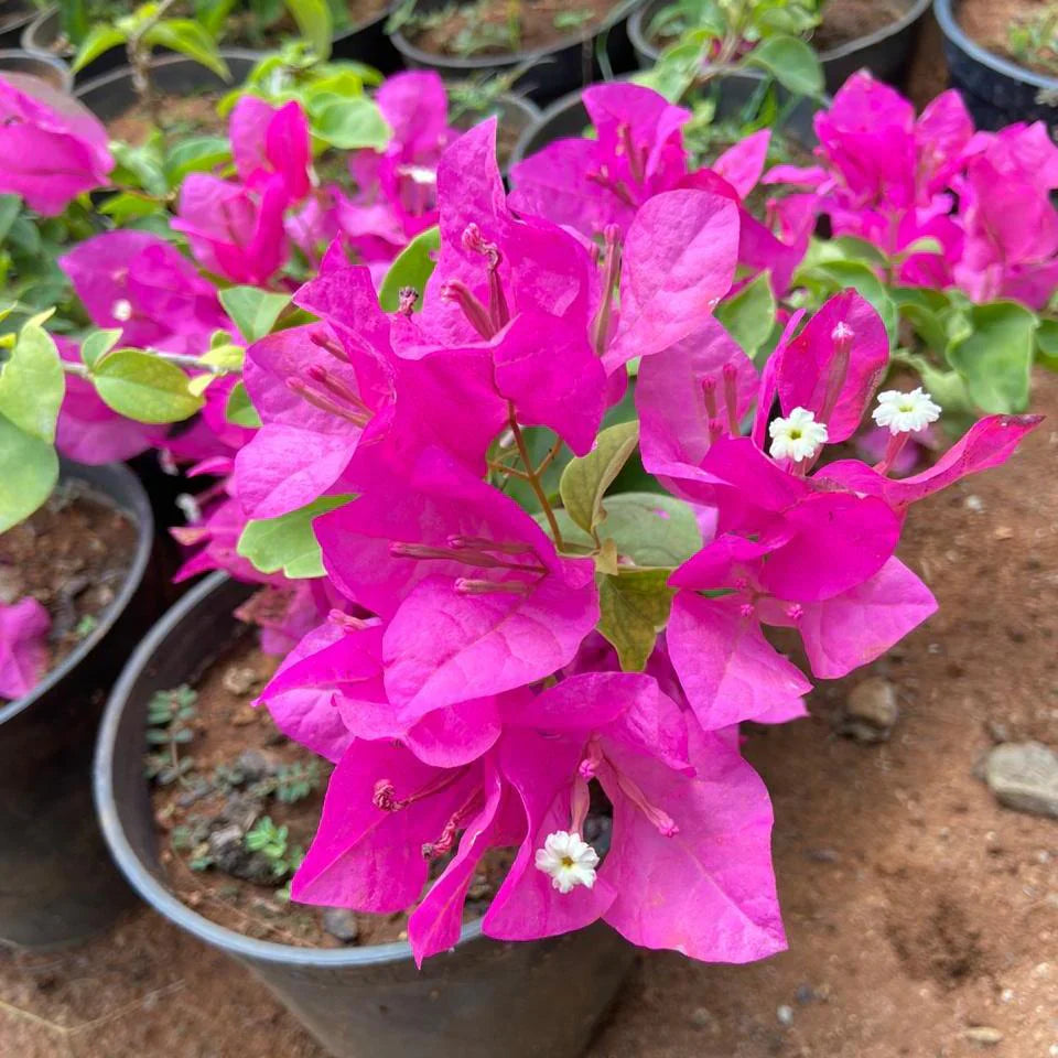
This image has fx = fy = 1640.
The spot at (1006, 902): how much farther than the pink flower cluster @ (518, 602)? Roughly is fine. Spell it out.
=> sixteen centimetres
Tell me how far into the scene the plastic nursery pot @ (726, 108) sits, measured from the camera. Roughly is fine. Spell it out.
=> ninety-two centimetres
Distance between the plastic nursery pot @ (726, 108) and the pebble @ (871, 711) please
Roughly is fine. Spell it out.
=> forty-two centimetres
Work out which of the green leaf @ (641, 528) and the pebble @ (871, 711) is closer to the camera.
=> the green leaf
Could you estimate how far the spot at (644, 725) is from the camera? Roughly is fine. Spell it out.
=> forty-two centimetres
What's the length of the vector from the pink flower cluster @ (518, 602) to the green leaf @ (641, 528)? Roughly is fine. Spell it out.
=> seven centimetres
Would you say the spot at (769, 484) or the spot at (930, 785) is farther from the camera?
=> the spot at (930, 785)
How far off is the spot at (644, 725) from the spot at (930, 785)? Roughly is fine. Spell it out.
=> twenty-four centimetres
